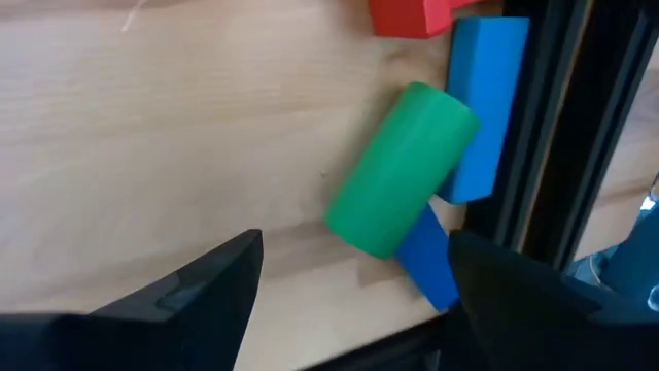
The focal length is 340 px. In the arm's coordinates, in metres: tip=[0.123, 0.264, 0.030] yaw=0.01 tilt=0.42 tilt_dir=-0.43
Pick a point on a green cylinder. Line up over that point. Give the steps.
Green cylinder: pixel (401, 169)
Where the gripper would land: (334, 205)
Error right in the image ~ 0.022 m
Error up in the image ~ 0.015 m
Image right, in the arm's axes = (cos(yaw), sin(yaw)) = (cos(0.01), sin(0.01)) = (1.000, 0.010)
Image up, in the arm's axes = (-sin(yaw), cos(yaw)) = (-0.010, 1.000)
Move = error right * image right + error up * image up = 0.022 * (1.000, 0.010) + 0.015 * (-0.010, 1.000) = (0.022, 0.015) m
New position = tip + move = (0.123, 0.264) + (0.022, 0.015) = (0.145, 0.279) m
Length of the move = sqrt(0.022**2 + 0.015**2) = 0.027 m
Lined up before the move (within 0.02 m)? 0.027 >= 0.02, so no
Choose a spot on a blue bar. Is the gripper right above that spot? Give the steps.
Blue bar: pixel (484, 104)
Where the gripper would land: (334, 205)
Error right in the image ~ 0.066 m
Error up in the image ~ 0.030 m
Image right, in the arm's axes = (cos(yaw), sin(yaw)) = (cos(0.01), sin(0.01)) = (1.000, 0.010)
Image up, in the arm's axes = (-sin(yaw), cos(yaw)) = (-0.010, 1.000)
Move = error right * image right + error up * image up = 0.066 * (1.000, 0.010) + 0.030 * (-0.010, 1.000) = (0.066, 0.031) m
New position = tip + move = (0.123, 0.264) + (0.066, 0.031) = (0.189, 0.295) m
Length of the move = sqrt(0.066**2 + 0.031**2) = 0.073 m
Lined up (within 0.02 m)? 0.073 >= 0.02, so no
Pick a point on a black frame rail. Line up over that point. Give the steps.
Black frame rail: pixel (559, 135)
Where the gripper would land: (334, 205)
Error right in the image ~ 0.129 m
Error up in the image ~ 0.006 m
Image right, in the arm's axes = (cos(yaw), sin(yaw)) = (cos(0.01), sin(0.01)) = (1.000, 0.010)
Image up, in the arm's axes = (-sin(yaw), cos(yaw)) = (-0.010, 1.000)
Move = error right * image right + error up * image up = 0.129 * (1.000, 0.010) + 0.006 * (-0.010, 1.000) = (0.129, 0.007) m
New position = tip + move = (0.123, 0.264) + (0.129, 0.007) = (0.252, 0.271) m
Length of the move = sqrt(0.129**2 + 0.007**2) = 0.129 m
Lined up before the move (within 0.02 m)? 0.129 >= 0.02, so no
